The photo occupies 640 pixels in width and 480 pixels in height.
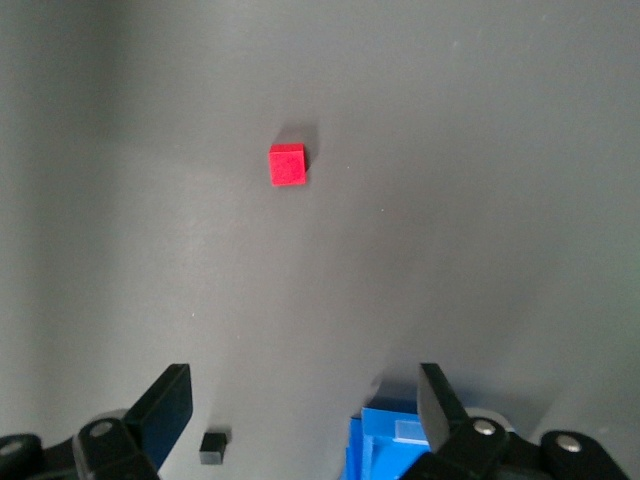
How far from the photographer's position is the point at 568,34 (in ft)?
1.24

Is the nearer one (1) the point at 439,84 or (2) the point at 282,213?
(1) the point at 439,84

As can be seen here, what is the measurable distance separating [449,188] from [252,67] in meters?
0.26

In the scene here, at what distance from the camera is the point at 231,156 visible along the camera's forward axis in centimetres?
42.5

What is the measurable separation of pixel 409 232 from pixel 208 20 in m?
0.31

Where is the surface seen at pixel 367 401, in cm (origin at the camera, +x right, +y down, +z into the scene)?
(7.2, 25.9, 62.4)

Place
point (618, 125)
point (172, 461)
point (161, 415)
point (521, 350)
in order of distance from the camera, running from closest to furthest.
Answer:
point (161, 415), point (618, 125), point (521, 350), point (172, 461)

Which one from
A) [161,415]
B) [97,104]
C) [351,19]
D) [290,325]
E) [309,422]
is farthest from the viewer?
[309,422]

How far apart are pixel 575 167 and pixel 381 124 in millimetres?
235

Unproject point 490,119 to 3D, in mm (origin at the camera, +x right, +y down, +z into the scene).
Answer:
(181, -132, 416)

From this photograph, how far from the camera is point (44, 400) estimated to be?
0.60 m

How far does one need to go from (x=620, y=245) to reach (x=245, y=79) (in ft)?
1.66

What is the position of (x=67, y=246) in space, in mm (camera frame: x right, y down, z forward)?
(-314, 6, 471)

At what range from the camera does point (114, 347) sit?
553mm

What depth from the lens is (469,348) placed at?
575 mm

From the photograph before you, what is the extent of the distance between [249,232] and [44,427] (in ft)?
1.67

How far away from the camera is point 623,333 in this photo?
0.57 metres

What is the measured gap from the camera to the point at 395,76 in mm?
392

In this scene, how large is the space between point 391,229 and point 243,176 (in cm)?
18.7

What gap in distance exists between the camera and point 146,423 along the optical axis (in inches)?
4.57

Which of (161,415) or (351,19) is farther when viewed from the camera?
(351,19)

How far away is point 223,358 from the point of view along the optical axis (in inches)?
22.43

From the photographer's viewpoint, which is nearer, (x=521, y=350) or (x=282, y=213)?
(x=282, y=213)
